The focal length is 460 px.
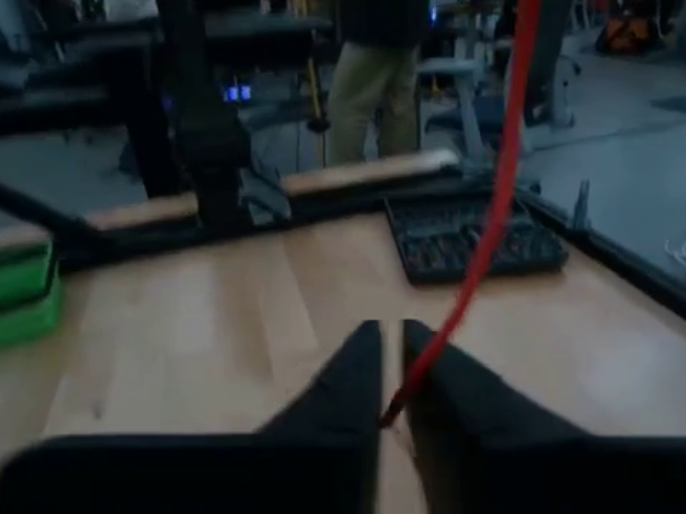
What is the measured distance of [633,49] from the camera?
5131 mm

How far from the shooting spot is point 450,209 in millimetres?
578

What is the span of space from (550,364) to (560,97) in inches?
74.82

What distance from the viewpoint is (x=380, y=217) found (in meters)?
0.61

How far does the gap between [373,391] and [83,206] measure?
311.1 centimetres

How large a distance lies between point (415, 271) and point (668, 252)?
1940mm

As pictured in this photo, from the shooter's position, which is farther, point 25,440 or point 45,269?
point 45,269

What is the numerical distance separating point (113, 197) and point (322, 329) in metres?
2.81

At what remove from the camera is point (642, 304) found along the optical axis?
41.3 cm

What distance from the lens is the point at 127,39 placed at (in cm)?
82.4

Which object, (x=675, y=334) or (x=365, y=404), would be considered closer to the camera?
(x=365, y=404)

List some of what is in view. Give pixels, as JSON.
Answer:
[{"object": "red cord", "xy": [503, 199]}]

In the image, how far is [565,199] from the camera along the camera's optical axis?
242.3cm

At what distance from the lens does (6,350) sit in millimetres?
428

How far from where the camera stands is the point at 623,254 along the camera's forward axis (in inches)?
18.00

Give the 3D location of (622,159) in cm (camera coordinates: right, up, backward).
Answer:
(172.2, 60.3, -282.2)

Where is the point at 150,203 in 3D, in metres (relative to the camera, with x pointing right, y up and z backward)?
(-0.282, 0.079, -0.682)

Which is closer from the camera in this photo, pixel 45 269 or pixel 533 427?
pixel 533 427
